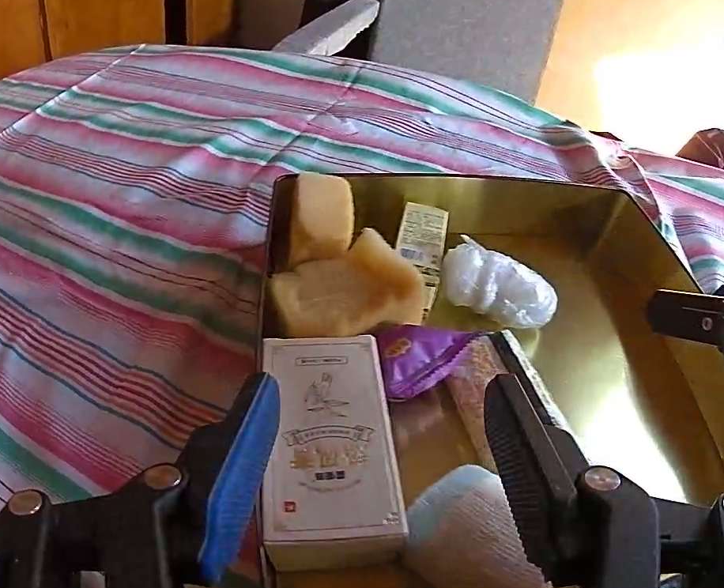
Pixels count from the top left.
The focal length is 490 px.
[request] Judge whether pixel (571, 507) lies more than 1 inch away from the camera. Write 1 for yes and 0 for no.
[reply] 1
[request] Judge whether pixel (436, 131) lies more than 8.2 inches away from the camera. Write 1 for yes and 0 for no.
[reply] 1
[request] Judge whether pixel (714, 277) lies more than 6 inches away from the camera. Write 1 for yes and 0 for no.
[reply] 1
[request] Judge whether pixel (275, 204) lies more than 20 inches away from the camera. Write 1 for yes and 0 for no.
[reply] 0
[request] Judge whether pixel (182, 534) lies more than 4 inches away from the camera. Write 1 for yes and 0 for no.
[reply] 0
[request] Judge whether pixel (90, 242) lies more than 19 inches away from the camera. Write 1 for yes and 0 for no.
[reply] 0
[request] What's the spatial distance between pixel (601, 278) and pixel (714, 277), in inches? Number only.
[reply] 5.4
